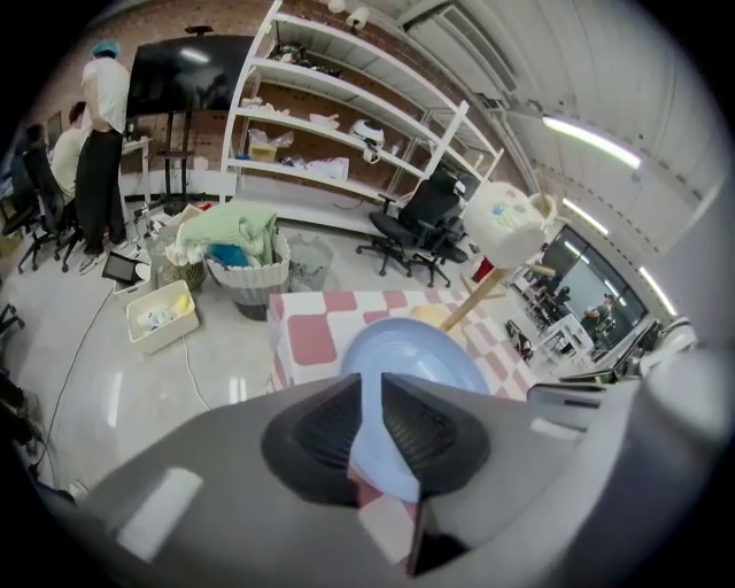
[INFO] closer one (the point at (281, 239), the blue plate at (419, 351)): the blue plate at (419, 351)
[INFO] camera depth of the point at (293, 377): 0.2 meters
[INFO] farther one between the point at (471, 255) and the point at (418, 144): the point at (471, 255)
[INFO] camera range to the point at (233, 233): 0.5 meters
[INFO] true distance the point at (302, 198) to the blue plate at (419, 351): 2.3 meters
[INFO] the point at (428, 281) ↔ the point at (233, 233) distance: 1.9 meters
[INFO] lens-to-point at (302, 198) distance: 1.9 meters
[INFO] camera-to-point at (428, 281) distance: 2.0 meters
